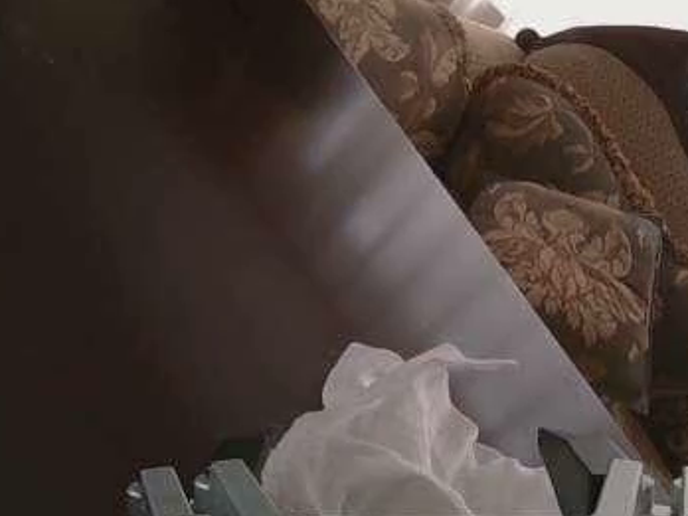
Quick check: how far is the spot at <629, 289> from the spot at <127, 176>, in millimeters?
Between the spot at <629, 289> and the spot at <127, 176>, the distance is 1051 millimeters.
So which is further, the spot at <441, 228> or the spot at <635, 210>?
Given the spot at <441, 228> and the spot at <635, 210>, the farther one from the lens is the spot at <635, 210>.
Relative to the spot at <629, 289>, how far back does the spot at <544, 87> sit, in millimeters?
The spot at <544, 87> sits deeper in the scene than the spot at <629, 289>, by 214 millimeters.
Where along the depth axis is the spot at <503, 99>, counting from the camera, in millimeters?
The estimated depth of the spot at <503, 99> from the camera is 1385 millimeters.
